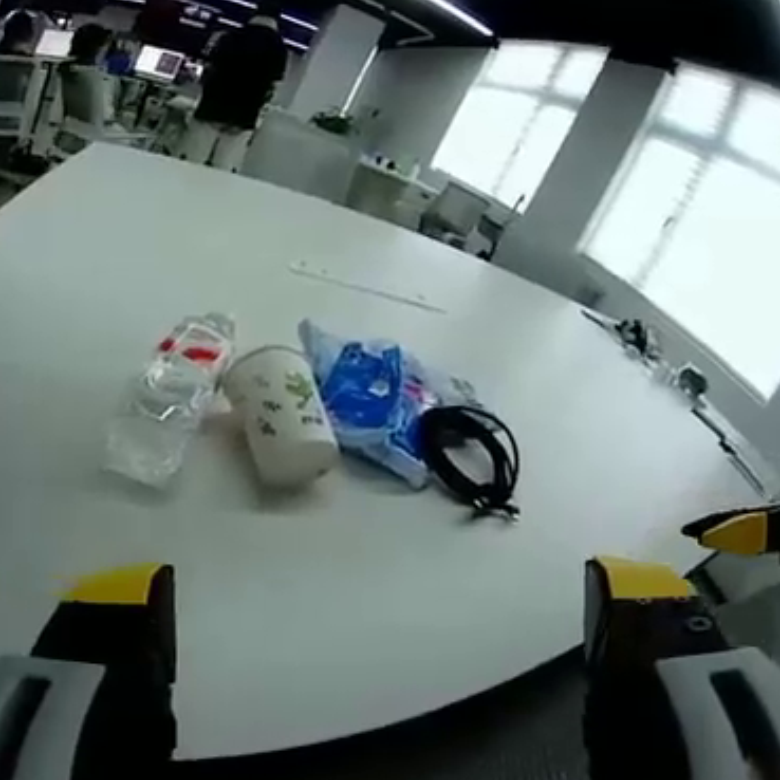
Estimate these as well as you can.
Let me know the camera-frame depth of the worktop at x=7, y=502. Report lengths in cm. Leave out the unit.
17.6

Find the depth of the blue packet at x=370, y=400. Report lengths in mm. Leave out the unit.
383

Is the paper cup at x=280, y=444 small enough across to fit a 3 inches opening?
yes

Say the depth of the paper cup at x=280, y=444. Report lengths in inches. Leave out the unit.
10.7

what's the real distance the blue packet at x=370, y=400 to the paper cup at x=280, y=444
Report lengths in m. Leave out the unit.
0.126

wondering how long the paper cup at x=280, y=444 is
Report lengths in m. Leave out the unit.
0.098

